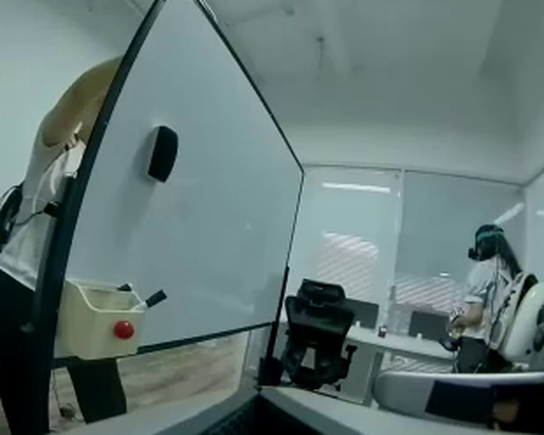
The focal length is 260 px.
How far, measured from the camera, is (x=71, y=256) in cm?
37.5

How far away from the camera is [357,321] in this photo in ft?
7.281

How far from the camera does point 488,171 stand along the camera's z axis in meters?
2.308

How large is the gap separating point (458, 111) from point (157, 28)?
3225 millimetres

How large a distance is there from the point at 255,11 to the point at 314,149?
163.2 cm

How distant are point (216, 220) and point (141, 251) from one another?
0.291 metres

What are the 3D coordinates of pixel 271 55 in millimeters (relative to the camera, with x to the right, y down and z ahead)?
(10, -1968, 3025)

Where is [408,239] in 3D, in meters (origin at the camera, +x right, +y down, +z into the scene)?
(1.305, 0.185, 2.409)

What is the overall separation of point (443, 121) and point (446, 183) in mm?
739

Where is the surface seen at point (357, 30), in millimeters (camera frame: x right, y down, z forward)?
(890, -1958, 2489)

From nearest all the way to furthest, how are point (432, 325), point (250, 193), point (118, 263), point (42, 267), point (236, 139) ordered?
1. point (42, 267)
2. point (118, 263)
3. point (236, 139)
4. point (250, 193)
5. point (432, 325)

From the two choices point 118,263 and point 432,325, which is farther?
point 432,325

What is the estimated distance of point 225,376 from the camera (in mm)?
2282

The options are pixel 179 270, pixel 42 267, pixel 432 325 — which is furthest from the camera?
pixel 432 325

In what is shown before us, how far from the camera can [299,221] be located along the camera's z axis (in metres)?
2.835

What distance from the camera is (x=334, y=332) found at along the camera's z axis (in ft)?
5.611

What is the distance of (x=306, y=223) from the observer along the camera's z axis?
2798 millimetres

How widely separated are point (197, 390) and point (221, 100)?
7.056 ft

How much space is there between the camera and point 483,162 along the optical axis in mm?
2355

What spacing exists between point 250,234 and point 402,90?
2.974 meters

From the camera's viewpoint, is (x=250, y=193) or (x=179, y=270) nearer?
(x=179, y=270)

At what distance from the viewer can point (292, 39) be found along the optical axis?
2.774m

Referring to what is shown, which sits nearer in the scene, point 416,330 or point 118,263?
point 118,263
